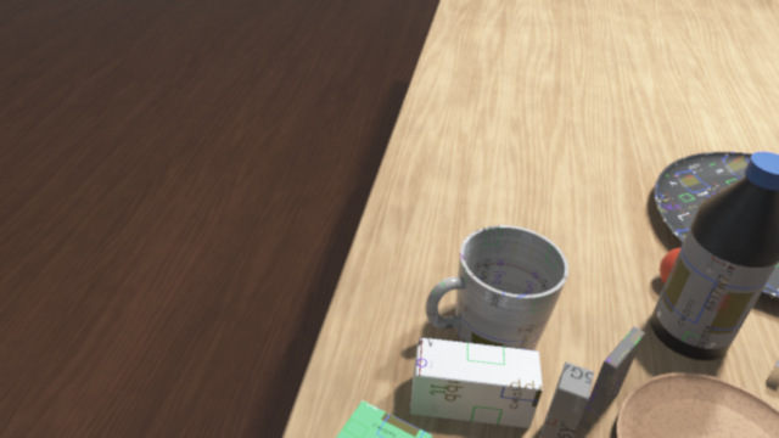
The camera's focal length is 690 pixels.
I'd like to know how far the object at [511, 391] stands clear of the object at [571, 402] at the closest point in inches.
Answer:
0.3
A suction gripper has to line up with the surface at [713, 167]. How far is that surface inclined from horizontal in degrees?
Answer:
21
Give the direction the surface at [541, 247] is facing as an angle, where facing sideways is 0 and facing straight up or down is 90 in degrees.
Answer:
3
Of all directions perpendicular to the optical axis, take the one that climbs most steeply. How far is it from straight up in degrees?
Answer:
38
